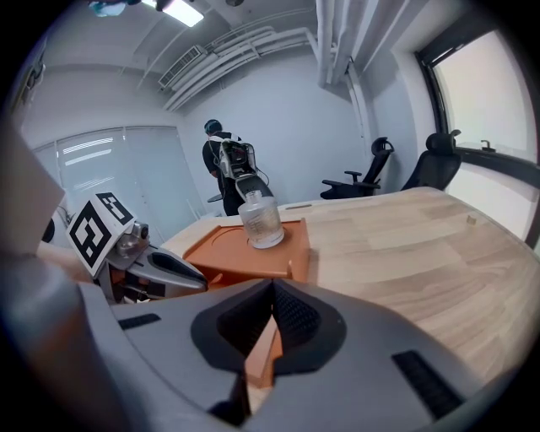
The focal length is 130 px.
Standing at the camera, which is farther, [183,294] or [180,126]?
[180,126]

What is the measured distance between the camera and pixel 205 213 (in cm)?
259.4

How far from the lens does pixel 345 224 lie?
1.087 ft

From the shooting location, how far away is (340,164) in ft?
5.597

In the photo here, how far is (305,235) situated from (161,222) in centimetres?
237.7

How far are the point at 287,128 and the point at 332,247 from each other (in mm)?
2003

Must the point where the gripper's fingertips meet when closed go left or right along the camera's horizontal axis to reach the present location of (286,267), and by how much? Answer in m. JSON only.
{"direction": "right", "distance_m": 0.026}

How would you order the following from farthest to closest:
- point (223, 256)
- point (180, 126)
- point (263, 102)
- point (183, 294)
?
point (180, 126), point (263, 102), point (223, 256), point (183, 294)

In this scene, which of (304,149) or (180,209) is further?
(180,209)

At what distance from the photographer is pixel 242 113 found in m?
1.762

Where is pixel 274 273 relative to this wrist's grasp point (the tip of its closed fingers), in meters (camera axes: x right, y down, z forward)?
(0.011, 0.023, 0.050)

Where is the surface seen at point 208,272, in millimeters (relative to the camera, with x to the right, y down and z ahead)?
(-113, 104, 205)

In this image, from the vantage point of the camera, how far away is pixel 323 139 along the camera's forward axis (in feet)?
5.377

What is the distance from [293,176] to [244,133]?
1.097 meters

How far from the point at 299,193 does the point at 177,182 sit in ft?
7.317

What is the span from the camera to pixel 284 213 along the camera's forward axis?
528mm

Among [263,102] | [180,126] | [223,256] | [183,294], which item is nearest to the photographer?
[183,294]

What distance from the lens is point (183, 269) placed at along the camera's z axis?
0.153 m

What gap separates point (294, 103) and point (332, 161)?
1.042 m

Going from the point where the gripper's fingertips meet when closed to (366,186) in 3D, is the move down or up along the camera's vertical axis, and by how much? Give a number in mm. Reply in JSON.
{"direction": "up", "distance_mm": 300}

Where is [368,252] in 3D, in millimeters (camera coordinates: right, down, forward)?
(196, 76, 217)

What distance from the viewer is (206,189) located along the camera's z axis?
2426 mm

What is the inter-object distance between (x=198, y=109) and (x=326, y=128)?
237.1 centimetres

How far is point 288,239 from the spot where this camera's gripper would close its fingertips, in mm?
123

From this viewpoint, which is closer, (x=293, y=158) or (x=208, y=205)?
(x=293, y=158)

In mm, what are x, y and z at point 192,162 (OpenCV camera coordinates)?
(-1607, -1072, 2254)

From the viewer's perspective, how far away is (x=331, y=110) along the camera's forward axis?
4.677ft
